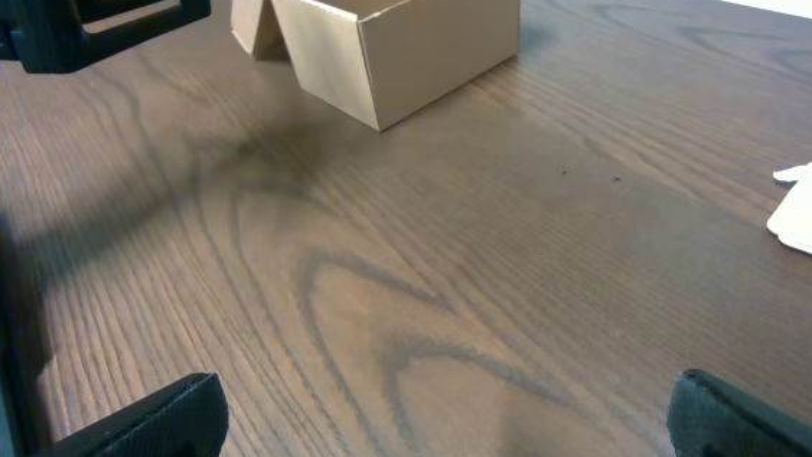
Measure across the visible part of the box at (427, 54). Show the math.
Real size: about 22.8 cm
Edge pixels: (289, 54), (515, 54)
Size in the image = 515 - 289 = 226 px
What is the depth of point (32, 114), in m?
0.503
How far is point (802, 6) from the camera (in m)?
0.501
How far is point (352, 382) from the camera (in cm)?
24.9
